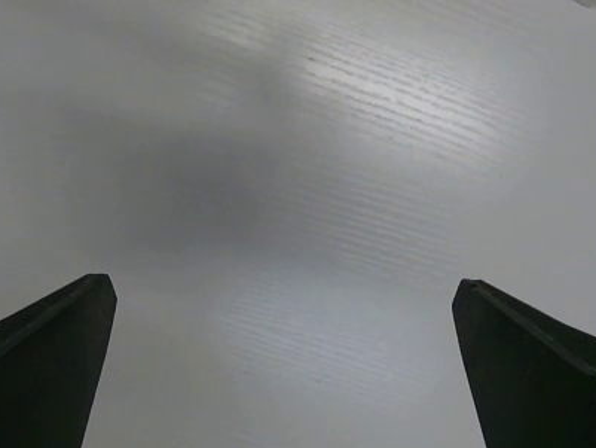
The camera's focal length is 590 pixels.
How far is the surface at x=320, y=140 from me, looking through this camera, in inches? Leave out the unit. 11.9
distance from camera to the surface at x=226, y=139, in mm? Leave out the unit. 299
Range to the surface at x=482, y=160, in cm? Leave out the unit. 30.8
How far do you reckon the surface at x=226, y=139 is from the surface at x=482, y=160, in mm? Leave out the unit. 134
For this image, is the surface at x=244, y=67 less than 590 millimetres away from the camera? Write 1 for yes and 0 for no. 1
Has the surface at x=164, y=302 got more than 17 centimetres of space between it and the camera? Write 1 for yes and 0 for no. 1
